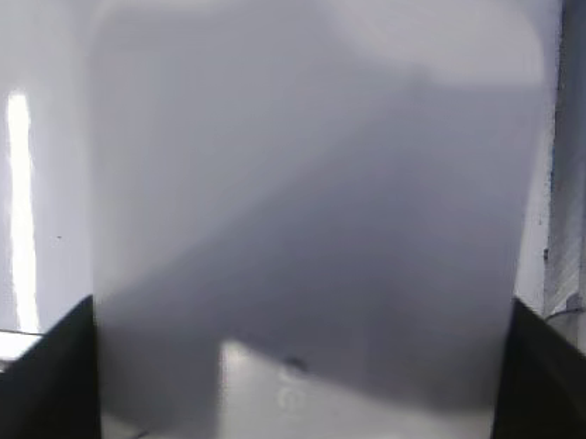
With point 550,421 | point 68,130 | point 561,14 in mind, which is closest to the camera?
point 550,421

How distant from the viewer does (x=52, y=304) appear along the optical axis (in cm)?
26.5

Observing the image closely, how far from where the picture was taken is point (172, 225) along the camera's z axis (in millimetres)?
98

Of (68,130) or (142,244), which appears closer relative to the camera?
(142,244)

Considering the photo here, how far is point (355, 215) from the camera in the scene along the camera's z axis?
9.7cm

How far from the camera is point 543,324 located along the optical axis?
10.3 centimetres

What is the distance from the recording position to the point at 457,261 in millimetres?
100

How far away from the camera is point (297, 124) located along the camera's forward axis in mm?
94

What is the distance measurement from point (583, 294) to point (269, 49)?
0.164 metres

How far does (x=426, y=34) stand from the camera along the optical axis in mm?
92

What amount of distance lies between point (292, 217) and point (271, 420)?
0.107 feet

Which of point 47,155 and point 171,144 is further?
point 47,155

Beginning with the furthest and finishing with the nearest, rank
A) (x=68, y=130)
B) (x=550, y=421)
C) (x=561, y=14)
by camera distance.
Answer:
(x=68, y=130), (x=561, y=14), (x=550, y=421)

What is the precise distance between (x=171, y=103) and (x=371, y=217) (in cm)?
3.2

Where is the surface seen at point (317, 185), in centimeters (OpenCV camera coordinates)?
(0.3, -0.5, 9.6)

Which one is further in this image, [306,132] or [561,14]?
[561,14]

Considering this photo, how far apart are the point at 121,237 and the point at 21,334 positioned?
0.623ft

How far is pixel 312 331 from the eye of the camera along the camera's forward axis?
102 mm

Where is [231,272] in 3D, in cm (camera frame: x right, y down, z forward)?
(-0.9, 0.8, 10.0)

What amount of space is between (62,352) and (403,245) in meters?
0.049

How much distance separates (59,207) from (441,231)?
0.191m

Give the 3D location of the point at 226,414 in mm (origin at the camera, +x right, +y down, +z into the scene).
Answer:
(-10, 30, 107)

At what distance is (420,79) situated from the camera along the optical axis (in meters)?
0.093
